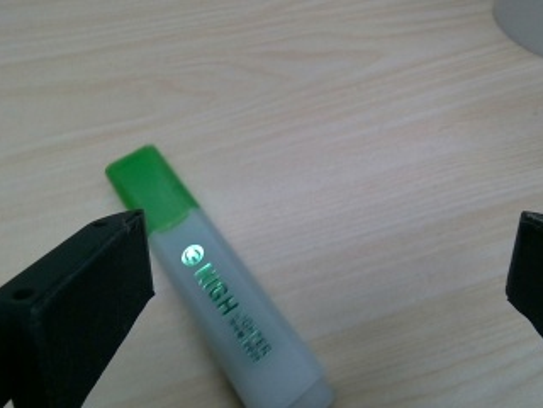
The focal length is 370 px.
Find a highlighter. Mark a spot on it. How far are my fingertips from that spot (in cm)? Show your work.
Where the fingertips would meet: pixel (326, 228), depth ~ 11.4 cm
Highlighter: pixel (272, 368), depth ~ 11.2 cm
Ahead = object depth - fingertip depth = 11.2 - 11.4 = -0.2 cm
Right of the fingertips ~ -1.7 cm
Down from the fingertips ~ 4.3 cm
Straight-line distance = sqrt(ahead**2 + right**2 + down**2) = sqrt((-0.2)**2 + (-1.7)**2 + 4.3**2) = 4.6 cm
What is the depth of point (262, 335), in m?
0.12
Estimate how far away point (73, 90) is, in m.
0.19
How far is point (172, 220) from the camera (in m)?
0.14
